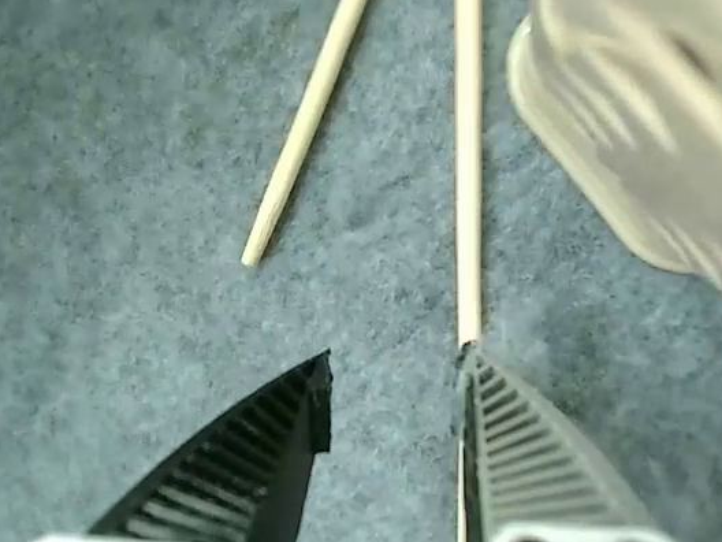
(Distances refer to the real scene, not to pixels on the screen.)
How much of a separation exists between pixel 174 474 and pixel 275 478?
0.049 feet

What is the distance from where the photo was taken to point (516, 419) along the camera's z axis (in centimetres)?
10.6

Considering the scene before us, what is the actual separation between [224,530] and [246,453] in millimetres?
16

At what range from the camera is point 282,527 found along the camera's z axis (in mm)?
100

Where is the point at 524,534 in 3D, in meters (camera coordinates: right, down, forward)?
(0.021, 0.033, 0.079)

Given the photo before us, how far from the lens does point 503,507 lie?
8.5cm

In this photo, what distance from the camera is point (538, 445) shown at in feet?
0.322

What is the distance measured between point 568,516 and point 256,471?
1.78 inches

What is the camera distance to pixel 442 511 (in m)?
0.189

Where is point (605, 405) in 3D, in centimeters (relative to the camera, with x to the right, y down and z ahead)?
(6.5, 3.6, 16.5)

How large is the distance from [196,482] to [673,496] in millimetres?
139

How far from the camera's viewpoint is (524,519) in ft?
0.269

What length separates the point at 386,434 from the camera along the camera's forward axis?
0.186 metres

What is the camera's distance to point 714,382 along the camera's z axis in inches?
6.28

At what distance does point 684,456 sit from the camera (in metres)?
0.167

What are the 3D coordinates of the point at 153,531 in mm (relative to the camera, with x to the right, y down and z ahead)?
(-27, 34, 81)

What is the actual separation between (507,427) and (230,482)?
46 mm
